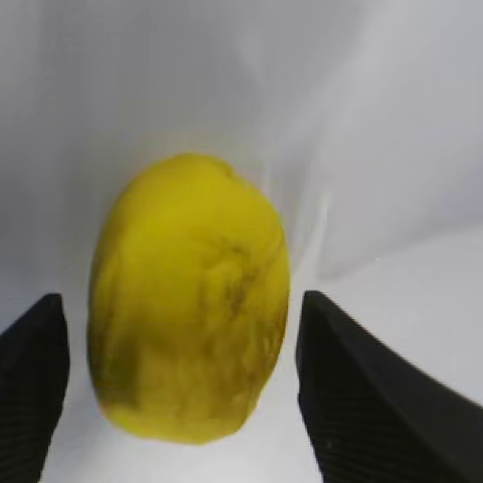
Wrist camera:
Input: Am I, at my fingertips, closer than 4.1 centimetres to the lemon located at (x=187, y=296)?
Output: Yes
